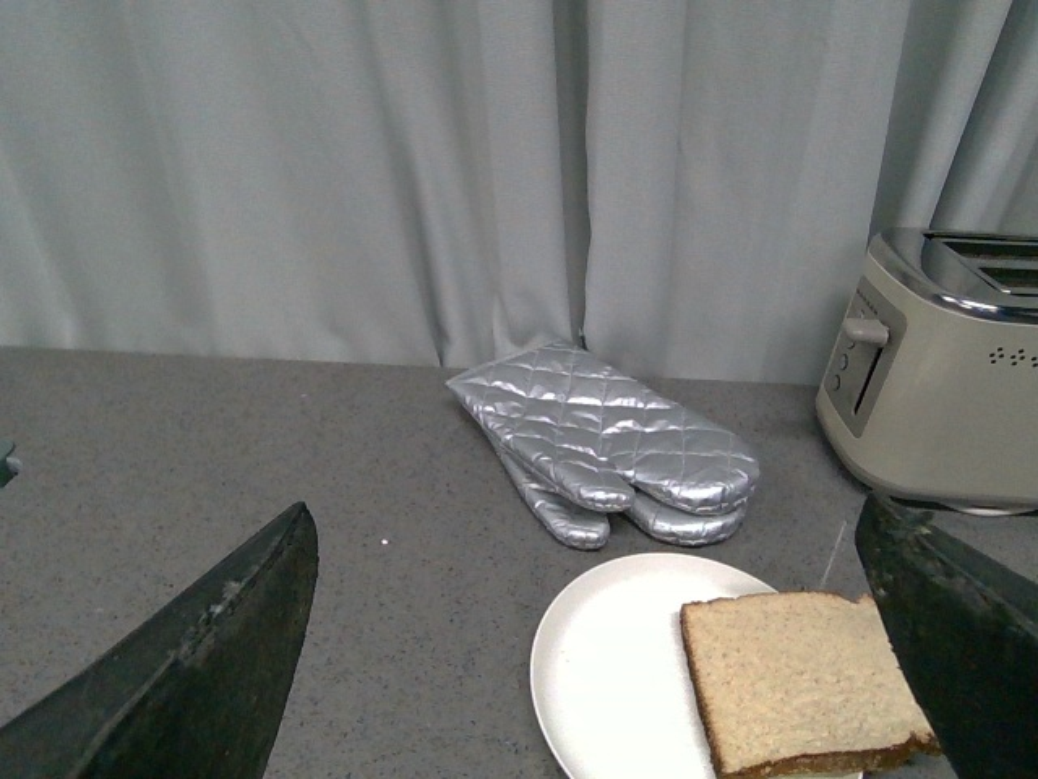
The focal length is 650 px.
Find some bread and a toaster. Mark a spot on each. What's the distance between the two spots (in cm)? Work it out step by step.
Bread: pixel (802, 688), depth ≈ 36.9 cm
Toaster: pixel (928, 393), depth ≈ 47.8 cm
Gap across the image ≈ 22.2 cm
Depth gap = 47.8 − 36.9 = 10.9 cm
Total distance = √(gap across the image² + depth gap²) = √(22.2² + 10.9²) = 24.7 cm
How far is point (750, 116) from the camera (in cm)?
55.1
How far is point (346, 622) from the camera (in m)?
0.425
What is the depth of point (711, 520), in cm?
48.9
